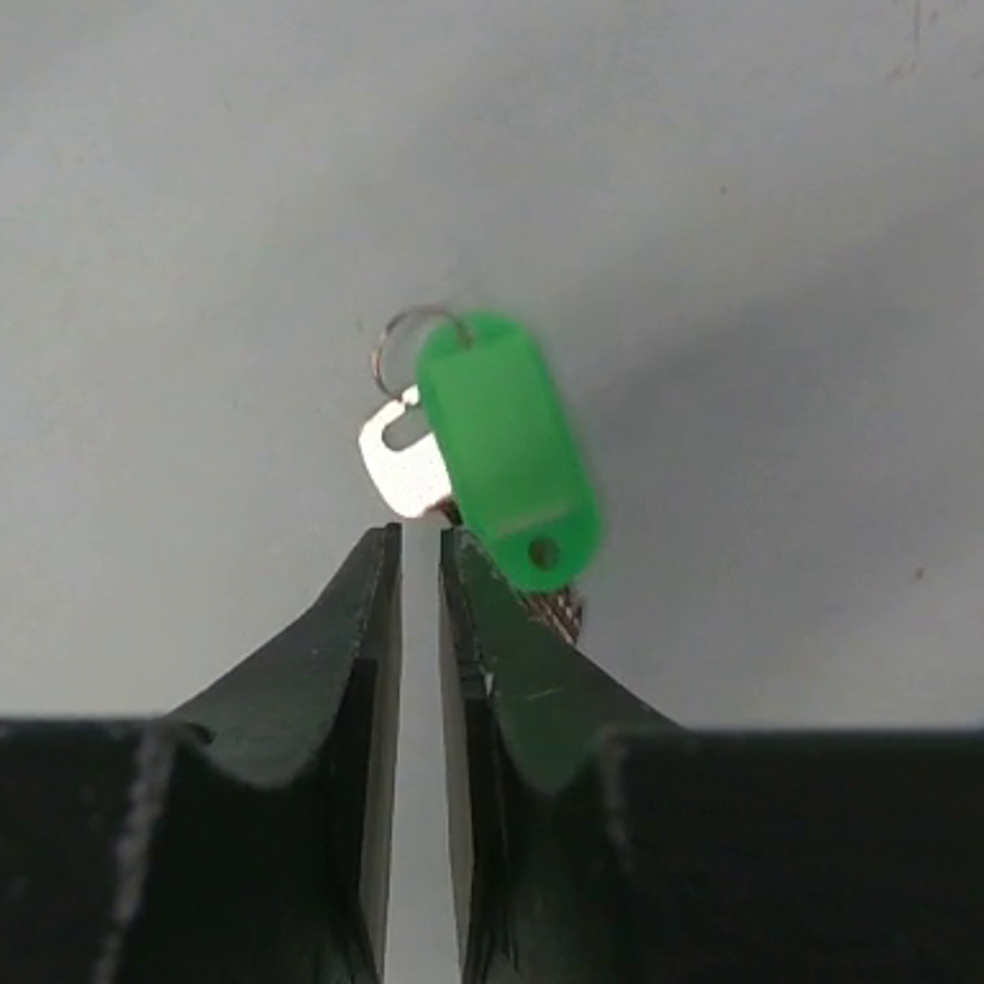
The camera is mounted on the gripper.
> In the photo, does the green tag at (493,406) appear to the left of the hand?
No.
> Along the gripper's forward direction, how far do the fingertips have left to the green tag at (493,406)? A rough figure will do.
~3 cm.
